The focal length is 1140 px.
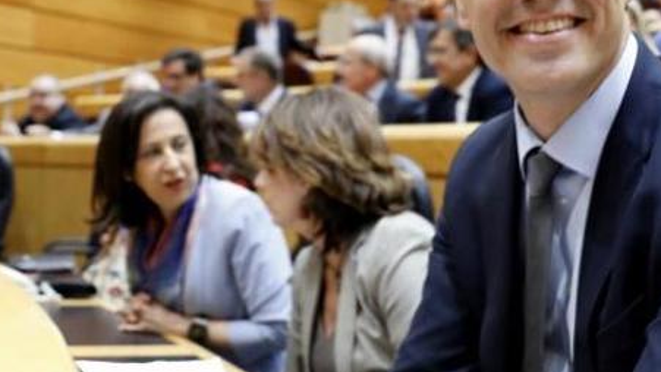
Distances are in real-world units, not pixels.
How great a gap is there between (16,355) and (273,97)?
3752mm

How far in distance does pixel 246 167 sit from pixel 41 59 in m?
4.79

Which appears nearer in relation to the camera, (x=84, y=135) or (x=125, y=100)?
(x=125, y=100)

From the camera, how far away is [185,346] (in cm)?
166

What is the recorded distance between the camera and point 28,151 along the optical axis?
441 centimetres

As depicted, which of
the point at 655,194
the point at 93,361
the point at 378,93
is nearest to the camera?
the point at 655,194

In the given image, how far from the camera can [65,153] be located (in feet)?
13.9

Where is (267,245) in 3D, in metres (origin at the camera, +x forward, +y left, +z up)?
(1.94, 0.11, -0.10)

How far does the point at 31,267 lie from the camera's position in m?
2.48

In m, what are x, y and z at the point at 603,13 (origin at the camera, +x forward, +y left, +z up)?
(0.83, -0.20, 0.13)

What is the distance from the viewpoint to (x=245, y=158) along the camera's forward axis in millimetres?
2525

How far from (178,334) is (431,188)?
0.92 metres

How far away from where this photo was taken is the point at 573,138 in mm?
827

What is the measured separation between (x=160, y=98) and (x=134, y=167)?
145 mm

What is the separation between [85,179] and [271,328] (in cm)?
237

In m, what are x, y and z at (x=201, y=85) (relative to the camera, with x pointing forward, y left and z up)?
(2.65, 0.30, 0.23)

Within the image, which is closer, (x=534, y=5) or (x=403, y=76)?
(x=534, y=5)

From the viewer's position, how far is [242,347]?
6.10 ft

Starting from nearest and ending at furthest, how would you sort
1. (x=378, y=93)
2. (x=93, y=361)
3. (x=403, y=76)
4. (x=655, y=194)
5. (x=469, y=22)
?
1. (x=655, y=194)
2. (x=469, y=22)
3. (x=93, y=361)
4. (x=378, y=93)
5. (x=403, y=76)

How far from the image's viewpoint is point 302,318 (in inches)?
64.0

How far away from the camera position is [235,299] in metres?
1.96

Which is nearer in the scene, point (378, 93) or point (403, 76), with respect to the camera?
point (378, 93)

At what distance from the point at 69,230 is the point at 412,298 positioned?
294cm
